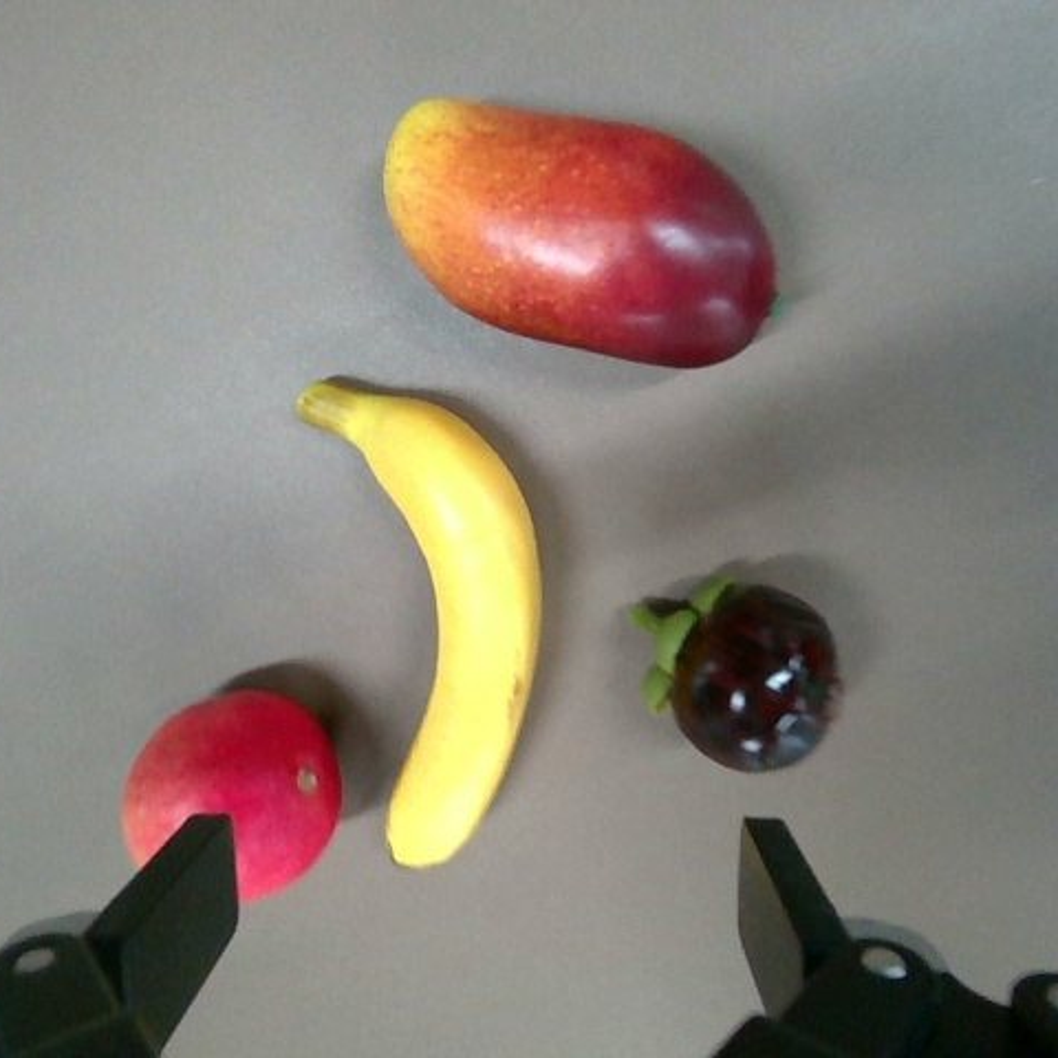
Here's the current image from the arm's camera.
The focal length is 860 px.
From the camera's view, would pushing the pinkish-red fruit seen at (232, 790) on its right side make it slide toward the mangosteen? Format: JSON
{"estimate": "no"}
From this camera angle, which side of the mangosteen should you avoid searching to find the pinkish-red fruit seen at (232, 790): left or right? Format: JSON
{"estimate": "right"}
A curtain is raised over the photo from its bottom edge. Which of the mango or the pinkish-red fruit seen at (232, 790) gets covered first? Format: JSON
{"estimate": "the pinkish-red fruit"}
